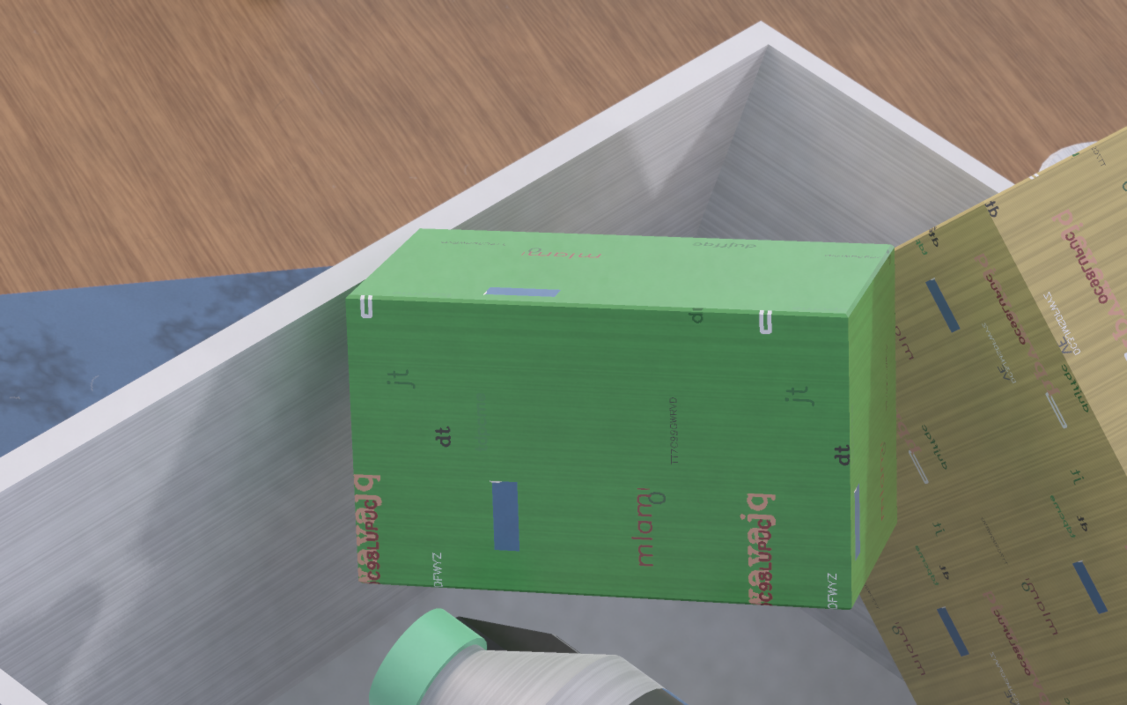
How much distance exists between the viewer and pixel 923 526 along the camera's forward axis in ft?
3.842

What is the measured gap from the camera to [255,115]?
2638 millimetres

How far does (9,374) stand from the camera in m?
1.312

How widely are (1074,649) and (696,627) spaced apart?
20.1 cm

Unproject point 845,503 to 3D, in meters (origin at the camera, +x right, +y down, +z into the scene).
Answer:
(0.069, 0.037, 1.056)

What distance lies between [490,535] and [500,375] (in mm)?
42

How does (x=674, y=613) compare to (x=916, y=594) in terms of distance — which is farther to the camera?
(x=674, y=613)

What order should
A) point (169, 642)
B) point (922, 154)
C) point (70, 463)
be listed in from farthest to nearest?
point (922, 154) → point (169, 642) → point (70, 463)

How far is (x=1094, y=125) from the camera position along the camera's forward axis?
9.547 feet

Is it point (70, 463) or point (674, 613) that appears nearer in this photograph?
point (70, 463)

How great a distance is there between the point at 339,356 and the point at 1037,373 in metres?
0.183

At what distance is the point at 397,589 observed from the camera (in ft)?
4.131

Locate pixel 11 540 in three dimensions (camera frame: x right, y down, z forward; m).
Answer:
(-0.131, 0.045, 1.024)

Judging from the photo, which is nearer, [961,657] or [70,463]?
[70,463]

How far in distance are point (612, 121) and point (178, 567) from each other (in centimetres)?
18.5

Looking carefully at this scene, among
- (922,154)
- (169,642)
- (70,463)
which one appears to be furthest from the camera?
(922,154)

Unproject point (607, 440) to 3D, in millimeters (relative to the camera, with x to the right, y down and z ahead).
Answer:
(11, 22, 1066)

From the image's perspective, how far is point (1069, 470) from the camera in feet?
3.580

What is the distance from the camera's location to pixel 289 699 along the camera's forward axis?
4.035ft

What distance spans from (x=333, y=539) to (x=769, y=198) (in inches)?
7.01

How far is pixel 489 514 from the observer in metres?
1.079

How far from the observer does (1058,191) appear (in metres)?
1.078

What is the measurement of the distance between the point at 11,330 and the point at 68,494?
30.0 cm
